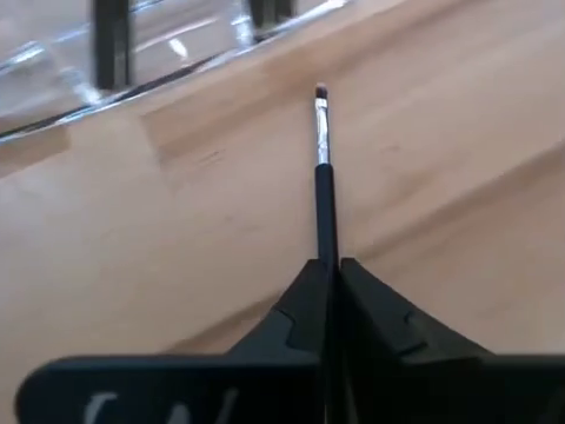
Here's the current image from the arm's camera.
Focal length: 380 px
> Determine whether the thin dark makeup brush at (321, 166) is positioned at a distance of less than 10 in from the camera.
yep
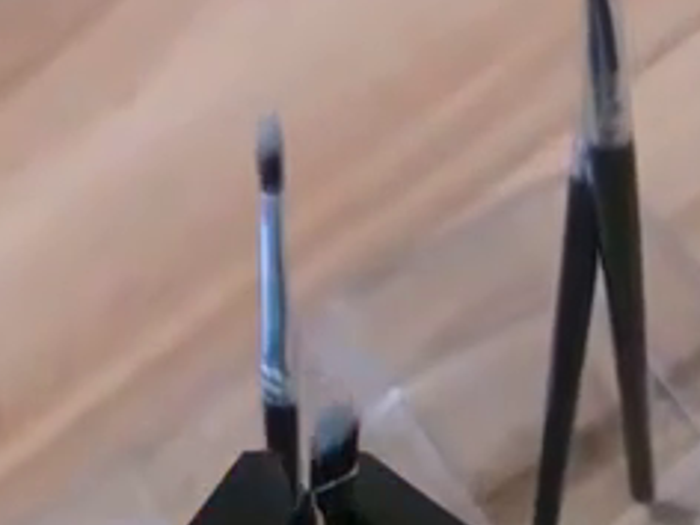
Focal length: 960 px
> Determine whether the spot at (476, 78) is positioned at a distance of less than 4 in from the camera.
nope
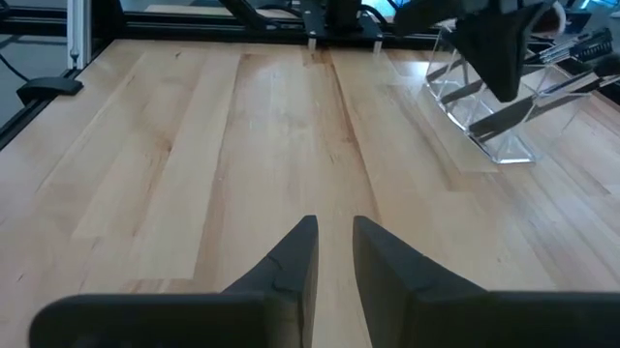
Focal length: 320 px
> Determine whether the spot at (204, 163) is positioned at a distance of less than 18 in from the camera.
yep
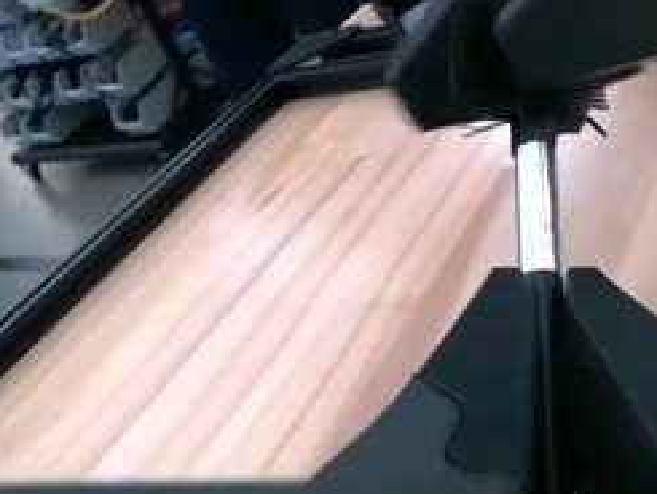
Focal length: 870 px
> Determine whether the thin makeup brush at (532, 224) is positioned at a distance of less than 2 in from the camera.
nope
